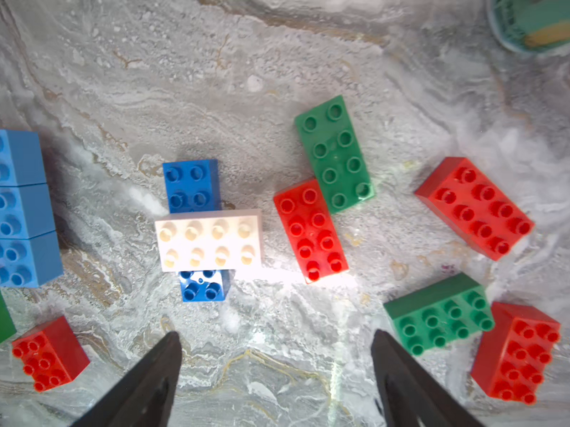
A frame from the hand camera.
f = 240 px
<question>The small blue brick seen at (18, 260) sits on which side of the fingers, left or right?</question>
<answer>left</answer>
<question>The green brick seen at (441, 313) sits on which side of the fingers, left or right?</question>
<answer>right</answer>
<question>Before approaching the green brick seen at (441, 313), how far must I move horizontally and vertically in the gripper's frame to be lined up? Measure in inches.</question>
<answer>4.6 inches to the right and 2.0 inches down</answer>
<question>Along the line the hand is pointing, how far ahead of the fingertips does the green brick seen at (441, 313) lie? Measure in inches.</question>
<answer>2.4 inches</answer>
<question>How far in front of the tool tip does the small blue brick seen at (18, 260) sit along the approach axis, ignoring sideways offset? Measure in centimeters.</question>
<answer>5.9 centimeters</answer>
